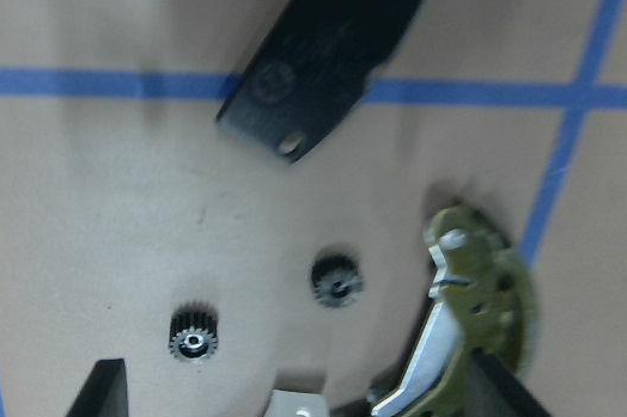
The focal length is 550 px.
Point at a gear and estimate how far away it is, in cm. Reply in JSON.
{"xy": [192, 327], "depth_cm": 24.0}
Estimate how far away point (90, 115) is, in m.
0.20
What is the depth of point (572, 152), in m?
0.23
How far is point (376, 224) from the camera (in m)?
0.23
